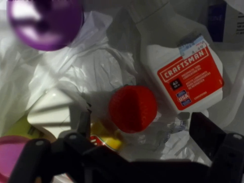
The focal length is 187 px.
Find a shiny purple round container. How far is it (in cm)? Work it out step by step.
Position in the image: (49, 27)
Opposite edges: (10, 25), (82, 25)
Size in the image = 82 - 10 = 72 px
Physical size ≈ 4.4 cm
Depth = focal length · physical size / size in the image = 187 · 4.4 / 72 = 11.4 cm
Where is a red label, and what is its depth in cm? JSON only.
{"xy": [190, 78], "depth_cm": 15.8}
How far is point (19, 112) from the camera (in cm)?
18.1
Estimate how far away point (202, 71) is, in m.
0.156
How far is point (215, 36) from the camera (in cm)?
15.3
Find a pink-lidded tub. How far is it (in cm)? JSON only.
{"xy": [7, 157], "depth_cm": 15.2}
